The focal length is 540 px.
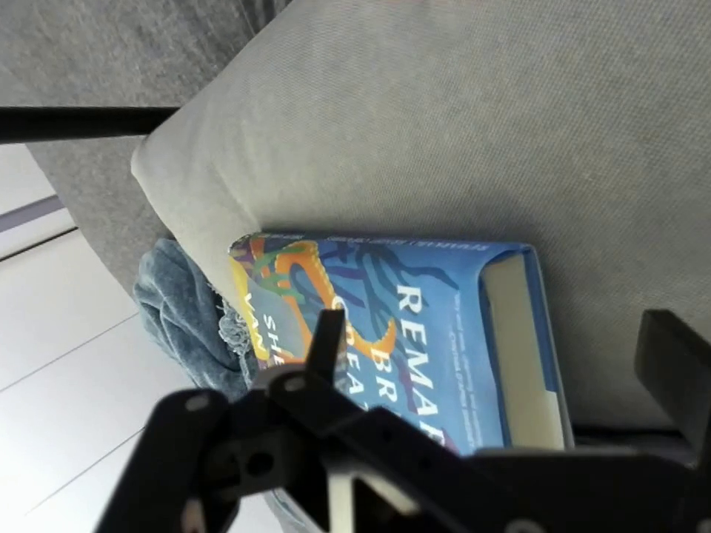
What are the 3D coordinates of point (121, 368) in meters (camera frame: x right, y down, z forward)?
(-0.897, 0.393, 2.158)

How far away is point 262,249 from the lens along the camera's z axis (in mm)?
330

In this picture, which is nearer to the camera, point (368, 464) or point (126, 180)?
point (368, 464)

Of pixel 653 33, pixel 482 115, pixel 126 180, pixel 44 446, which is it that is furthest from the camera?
pixel 44 446

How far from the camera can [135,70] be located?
27.60 inches

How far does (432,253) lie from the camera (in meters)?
0.21

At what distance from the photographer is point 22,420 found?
1.95 meters

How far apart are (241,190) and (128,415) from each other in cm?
204.1

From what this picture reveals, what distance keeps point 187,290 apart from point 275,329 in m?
0.51

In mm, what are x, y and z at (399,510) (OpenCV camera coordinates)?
(7, 37, 81)

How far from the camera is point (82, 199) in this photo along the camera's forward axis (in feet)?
3.53

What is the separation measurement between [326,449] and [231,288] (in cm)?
36.6

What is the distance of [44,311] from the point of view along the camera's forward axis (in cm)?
205.1

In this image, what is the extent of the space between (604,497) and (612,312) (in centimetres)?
13.8

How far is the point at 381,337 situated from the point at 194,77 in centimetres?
49.9

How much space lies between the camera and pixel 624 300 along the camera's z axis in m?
0.20

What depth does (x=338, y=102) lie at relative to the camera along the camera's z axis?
259 millimetres

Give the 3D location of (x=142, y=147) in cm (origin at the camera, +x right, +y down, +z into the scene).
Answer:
(-18.0, -10.1, 47.5)

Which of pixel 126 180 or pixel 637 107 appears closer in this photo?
pixel 637 107

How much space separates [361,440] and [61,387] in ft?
7.38

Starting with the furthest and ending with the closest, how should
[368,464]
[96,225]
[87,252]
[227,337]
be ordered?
[87,252] > [96,225] > [227,337] > [368,464]

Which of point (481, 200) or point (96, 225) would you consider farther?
point (96, 225)

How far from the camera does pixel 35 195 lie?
81.90 inches
